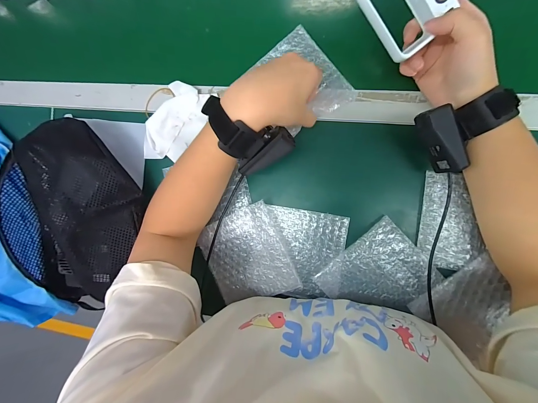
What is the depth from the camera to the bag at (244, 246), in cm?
34.0
